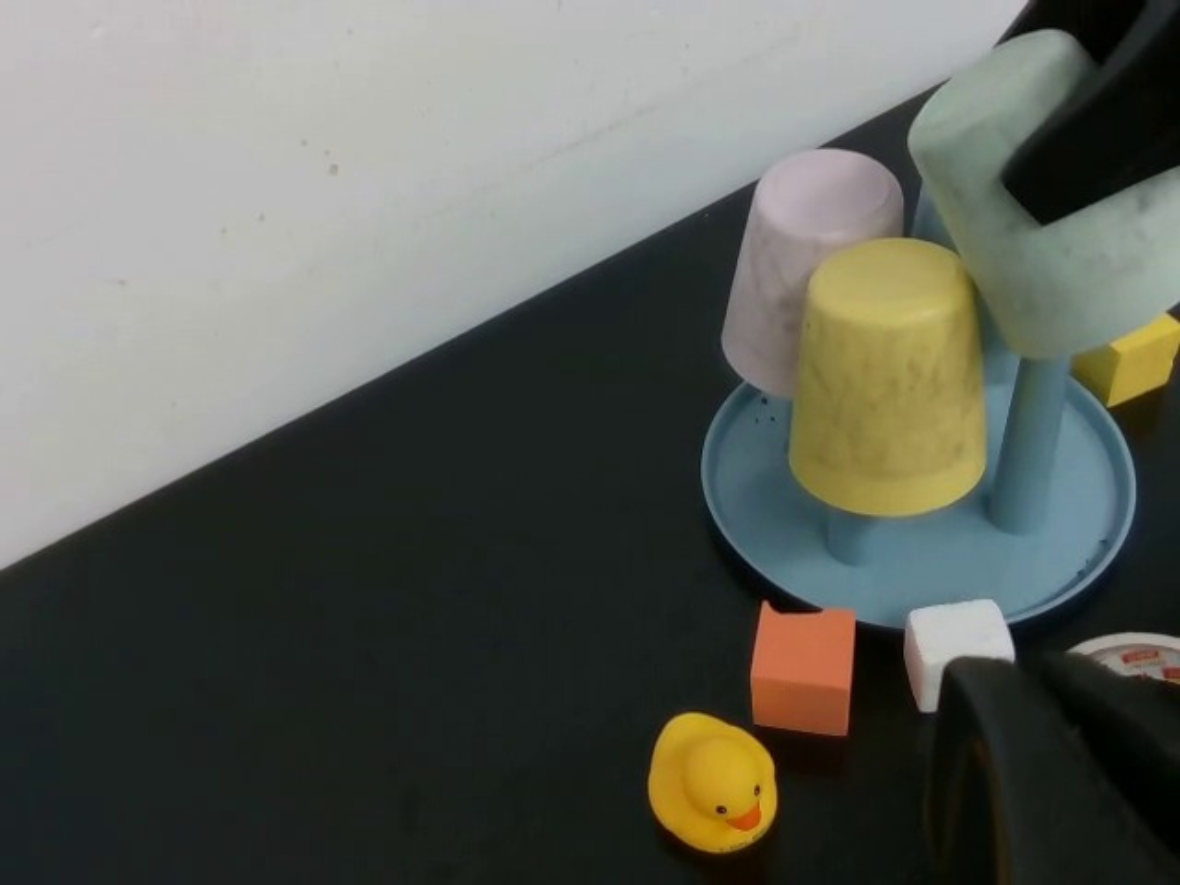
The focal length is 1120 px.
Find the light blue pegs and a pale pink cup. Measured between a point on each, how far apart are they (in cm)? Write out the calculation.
Light blue pegs: at (1033, 445), depth ≈ 47.9 cm
Pale pink cup: at (812, 268), depth ≈ 44.1 cm
Difference across the image ≈ 12.2 cm
Depth difference = 47.9 - 44.1 = 3.8 cm
Total distance = √(difference across the image² + depth difference²) = √(12.2² + 3.8²) = 12.8 cm
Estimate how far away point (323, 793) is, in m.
0.437
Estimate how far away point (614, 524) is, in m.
0.533
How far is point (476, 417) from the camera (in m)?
0.601
